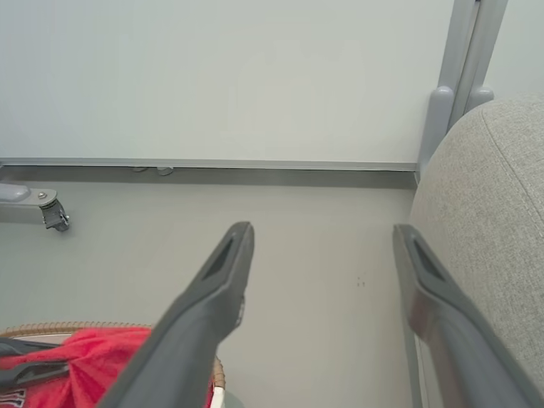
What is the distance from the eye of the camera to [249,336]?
522mm

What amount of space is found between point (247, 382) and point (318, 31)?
534mm

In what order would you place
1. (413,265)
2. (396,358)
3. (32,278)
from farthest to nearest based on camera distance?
(32,278) > (396,358) > (413,265)

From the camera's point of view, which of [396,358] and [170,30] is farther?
[170,30]

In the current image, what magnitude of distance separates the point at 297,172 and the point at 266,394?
1.587 feet

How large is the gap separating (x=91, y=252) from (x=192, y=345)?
699mm

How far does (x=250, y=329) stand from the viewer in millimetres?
531

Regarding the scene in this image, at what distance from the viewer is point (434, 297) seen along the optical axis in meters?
0.08

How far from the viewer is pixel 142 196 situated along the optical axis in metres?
0.80

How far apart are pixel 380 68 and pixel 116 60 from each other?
1.513 feet

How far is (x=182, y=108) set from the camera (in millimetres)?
683

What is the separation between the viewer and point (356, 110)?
2.060 ft

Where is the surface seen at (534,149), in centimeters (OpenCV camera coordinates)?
(20.4, -4.3, 25.0)

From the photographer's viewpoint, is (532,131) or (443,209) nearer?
(532,131)

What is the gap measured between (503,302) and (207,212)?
1.980 ft

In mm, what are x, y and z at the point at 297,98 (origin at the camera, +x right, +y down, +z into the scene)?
(47, -190, 633)

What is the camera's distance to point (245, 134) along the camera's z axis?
0.70 meters

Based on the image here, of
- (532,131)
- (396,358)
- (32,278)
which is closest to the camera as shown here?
(532,131)

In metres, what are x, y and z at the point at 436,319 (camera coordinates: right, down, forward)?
(0.036, 0.025, 0.073)

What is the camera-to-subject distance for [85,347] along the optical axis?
0.24 m

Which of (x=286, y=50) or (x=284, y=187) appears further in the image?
(x=284, y=187)

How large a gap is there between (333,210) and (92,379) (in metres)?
0.54

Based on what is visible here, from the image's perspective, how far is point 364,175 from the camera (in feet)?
2.55
